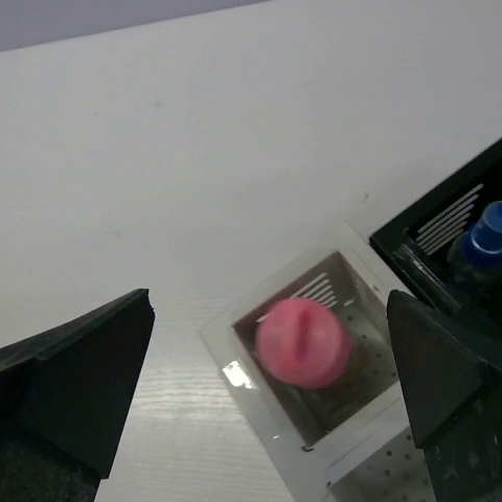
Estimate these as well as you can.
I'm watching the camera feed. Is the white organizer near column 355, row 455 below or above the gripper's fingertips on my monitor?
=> below
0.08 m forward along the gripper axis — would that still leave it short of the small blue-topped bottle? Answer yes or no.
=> no
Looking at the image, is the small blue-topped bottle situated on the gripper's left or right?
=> right
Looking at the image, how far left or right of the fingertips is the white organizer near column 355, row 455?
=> right: 0.039 m
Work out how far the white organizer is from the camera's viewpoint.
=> around 0.189 m
